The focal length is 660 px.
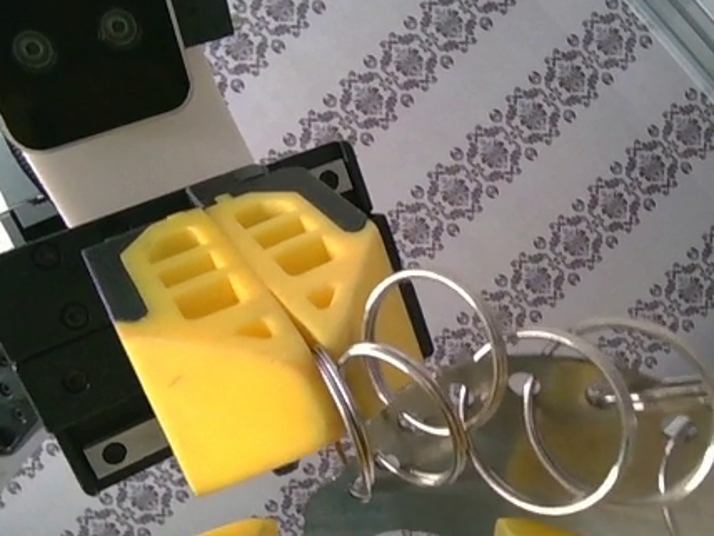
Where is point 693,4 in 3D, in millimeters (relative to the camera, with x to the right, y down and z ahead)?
(358, -280, 693)

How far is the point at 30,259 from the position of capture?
0.501 ft

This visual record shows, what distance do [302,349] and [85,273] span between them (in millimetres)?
81

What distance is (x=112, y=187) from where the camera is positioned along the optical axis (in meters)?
0.163

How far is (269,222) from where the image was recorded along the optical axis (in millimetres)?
136

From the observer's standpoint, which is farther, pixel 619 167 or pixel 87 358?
pixel 619 167

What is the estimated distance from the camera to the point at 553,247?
72.7 centimetres

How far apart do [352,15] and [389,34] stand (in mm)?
43

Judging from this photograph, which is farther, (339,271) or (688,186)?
(688,186)

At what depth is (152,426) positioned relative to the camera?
0.171 m

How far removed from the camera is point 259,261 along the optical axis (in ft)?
0.403

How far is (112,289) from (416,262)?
0.609 meters

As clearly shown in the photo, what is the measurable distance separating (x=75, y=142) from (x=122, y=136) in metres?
0.011

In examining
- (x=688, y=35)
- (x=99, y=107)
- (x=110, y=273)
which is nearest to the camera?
(x=110, y=273)

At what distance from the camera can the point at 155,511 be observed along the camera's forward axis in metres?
0.718

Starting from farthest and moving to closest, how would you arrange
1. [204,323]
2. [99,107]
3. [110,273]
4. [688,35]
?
1. [688,35]
2. [99,107]
3. [110,273]
4. [204,323]

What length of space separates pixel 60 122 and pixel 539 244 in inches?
25.02

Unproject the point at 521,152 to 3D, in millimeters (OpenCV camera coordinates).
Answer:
(181, -126, 723)

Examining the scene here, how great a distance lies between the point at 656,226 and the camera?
2.395ft

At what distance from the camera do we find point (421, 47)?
28.20 inches

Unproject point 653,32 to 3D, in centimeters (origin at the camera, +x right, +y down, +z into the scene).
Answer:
(32.7, -26.0, 72.2)

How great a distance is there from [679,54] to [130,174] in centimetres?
72.5

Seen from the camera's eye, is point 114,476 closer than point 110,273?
No
